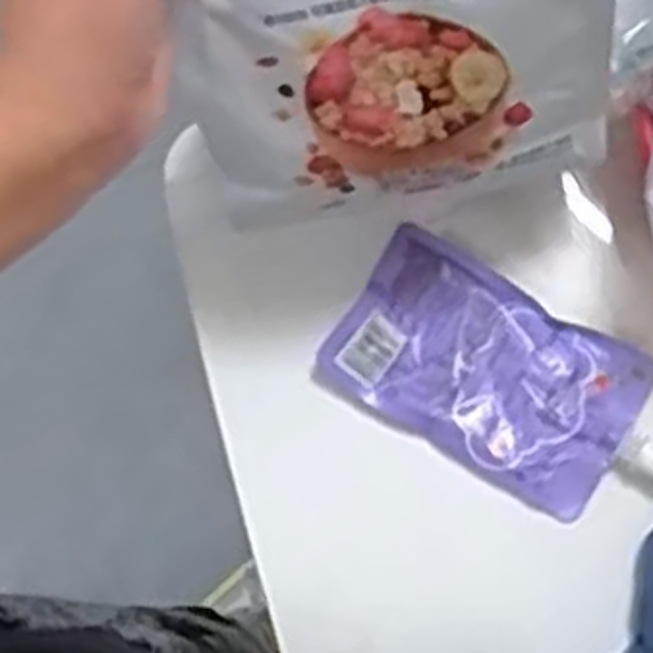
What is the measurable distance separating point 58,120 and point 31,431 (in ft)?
3.402

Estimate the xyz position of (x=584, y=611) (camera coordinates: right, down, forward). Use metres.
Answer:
(0.119, 0.132, 0.566)

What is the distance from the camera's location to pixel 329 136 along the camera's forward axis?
0.501m

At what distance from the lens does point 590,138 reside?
0.527m

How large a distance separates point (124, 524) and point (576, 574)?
3.080 feet

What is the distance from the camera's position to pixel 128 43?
1.336 ft

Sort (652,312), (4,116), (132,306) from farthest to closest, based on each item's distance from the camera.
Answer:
1. (132,306)
2. (652,312)
3. (4,116)

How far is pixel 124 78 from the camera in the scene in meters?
0.410

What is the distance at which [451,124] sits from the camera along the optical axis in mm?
499

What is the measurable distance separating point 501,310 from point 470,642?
0.156 m

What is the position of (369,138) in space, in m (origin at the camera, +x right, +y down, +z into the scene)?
(0.018, -0.076, 0.502)

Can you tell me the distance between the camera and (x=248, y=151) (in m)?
0.507

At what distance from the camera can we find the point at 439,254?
1.971 feet

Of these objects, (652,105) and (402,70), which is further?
(652,105)

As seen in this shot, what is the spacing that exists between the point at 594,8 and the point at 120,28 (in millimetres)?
182

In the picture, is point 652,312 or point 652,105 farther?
point 652,312

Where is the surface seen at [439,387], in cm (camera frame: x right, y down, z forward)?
(5.4, 2.9, 59.0)

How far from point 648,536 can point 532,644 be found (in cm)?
7.3

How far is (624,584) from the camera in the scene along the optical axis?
0.565 m

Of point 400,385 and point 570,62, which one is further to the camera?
point 400,385

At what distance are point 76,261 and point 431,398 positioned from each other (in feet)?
2.650

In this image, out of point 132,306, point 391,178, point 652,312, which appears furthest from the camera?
point 132,306

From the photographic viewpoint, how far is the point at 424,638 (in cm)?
57.7
